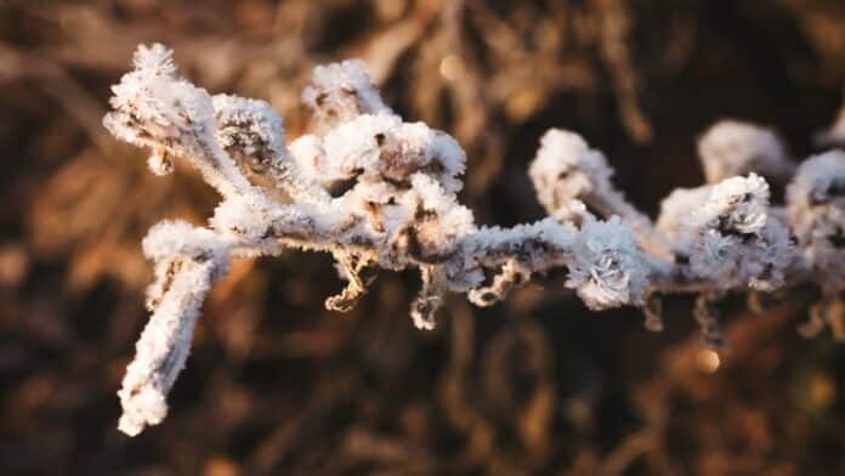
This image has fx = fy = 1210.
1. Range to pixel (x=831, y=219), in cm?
Roughly 20.3 cm from the viewpoint.
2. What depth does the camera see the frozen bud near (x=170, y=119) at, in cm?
It's roughly 16.0 cm from the lens.
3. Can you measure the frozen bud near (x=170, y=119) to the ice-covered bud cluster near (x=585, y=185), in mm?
I get 75 mm.
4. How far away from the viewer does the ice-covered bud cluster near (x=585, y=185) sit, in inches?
I'd say 8.0 in.
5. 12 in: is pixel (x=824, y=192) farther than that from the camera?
no
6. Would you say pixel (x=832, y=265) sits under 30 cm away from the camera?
yes
